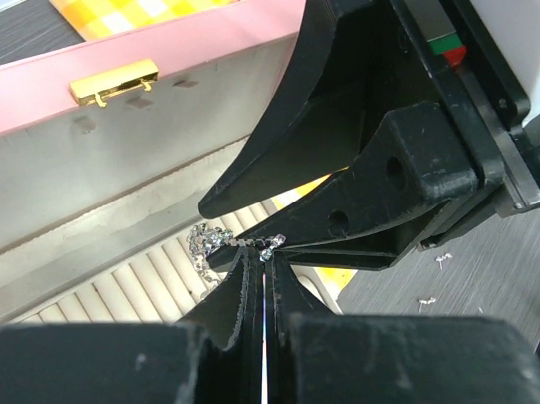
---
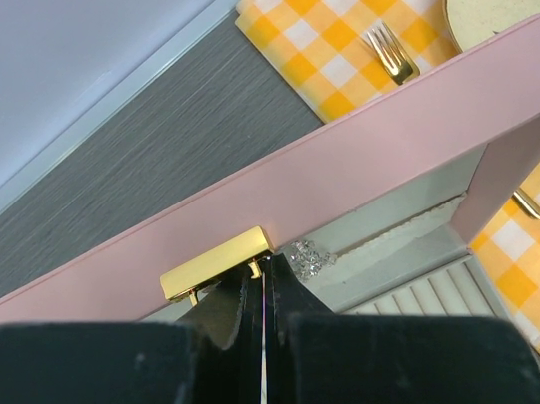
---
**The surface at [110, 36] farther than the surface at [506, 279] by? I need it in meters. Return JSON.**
{"estimate_m": 0.06}

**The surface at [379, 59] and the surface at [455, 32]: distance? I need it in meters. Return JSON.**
{"estimate_m": 0.06}

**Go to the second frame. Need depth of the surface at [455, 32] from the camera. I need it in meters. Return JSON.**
{"estimate_m": 0.33}

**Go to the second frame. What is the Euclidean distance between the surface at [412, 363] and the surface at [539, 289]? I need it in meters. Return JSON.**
{"estimate_m": 0.35}

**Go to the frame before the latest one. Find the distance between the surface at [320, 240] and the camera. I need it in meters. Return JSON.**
{"estimate_m": 0.13}

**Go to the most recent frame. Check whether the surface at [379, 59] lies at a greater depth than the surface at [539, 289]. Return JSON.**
{"estimate": true}

